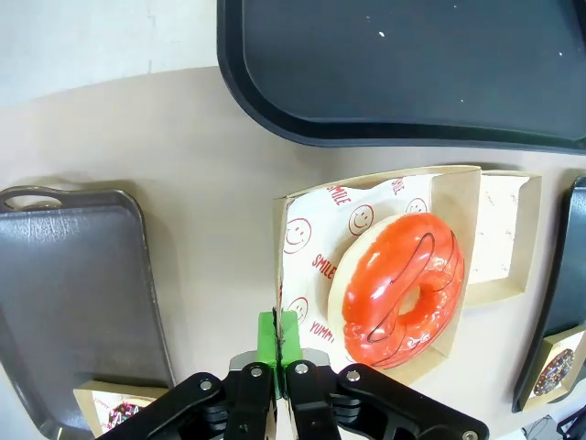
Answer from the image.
[request] What's the camera's distance to pixel column 200, row 91?
A) 28.2cm B) 41.0cm
[reply] A)
[request] What's the depth of pixel column 43, row 12 in this frame?
A) 42.2cm B) 74.4cm C) 23.9cm D) 13.6cm
[reply] C)
[request] Say how far pixel column 89, row 239 is from pixel column 116, row 47.
A) 19.7cm B) 6.8cm C) 33.6cm D) 11.5cm
[reply] A)
[request] What is the depth value of pixel column 554, row 196?
A) 124.8cm B) 64.5cm C) 241.5cm D) 33.3cm
[reply] D)
[request] For this image, determine the depth of pixel column 116, row 47.
A) 26.3cm B) 38.9cm
[reply] A)
[request] What is the depth value of pixel column 89, row 239?
A) 62.3cm B) 14.6cm C) 30.1cm
[reply] C)
[request] please estimate depth for pixel column 491, row 248
A) 33.7cm B) 75.8cm C) 50.5cm D) 22.5cm
[reply] A)
